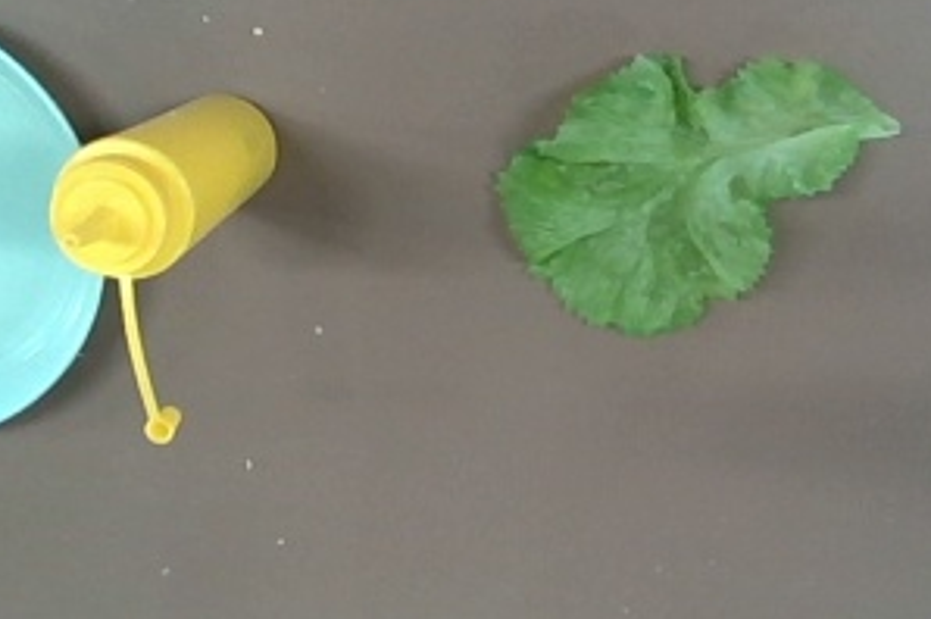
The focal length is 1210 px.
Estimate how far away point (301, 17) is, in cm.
51.7
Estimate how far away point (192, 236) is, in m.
0.414
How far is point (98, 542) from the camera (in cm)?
58.3
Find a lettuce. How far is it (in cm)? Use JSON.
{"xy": [682, 192], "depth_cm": 52.5}
